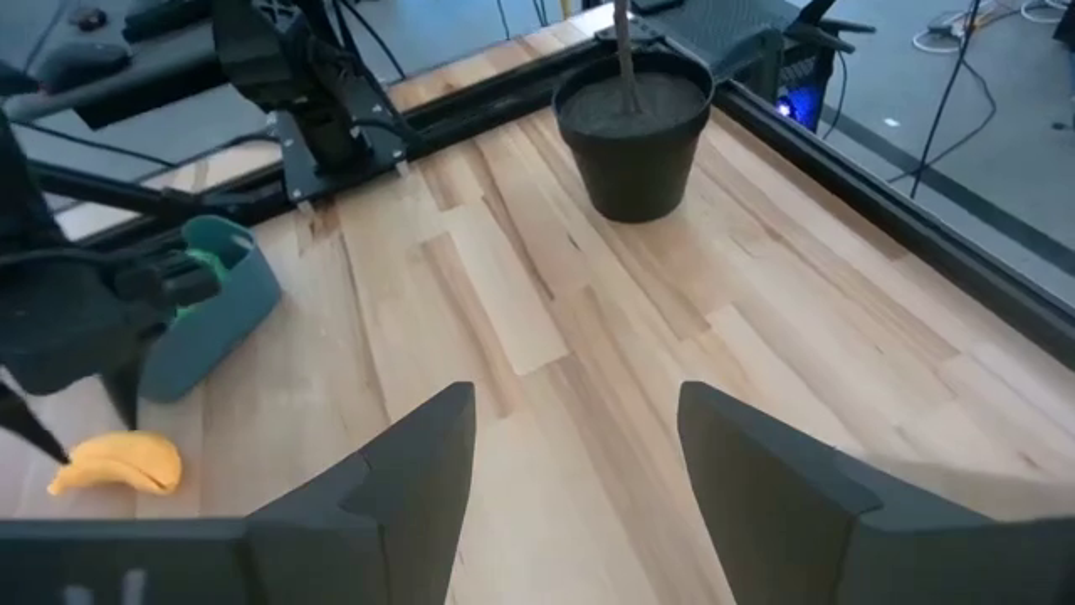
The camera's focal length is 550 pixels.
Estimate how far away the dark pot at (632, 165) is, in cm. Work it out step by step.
Actual span ≈ 9.9 cm
Edges: (574, 155), (708, 116)
Apparent span = √((708 - 574)² + (155 - 116)²) = 140 px
Distance from the camera = focal length · actual span / apparent span = 550 · 9.9 / 140 = 38.9 cm
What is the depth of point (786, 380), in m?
0.344
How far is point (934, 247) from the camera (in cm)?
37.0
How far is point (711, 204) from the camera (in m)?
0.455
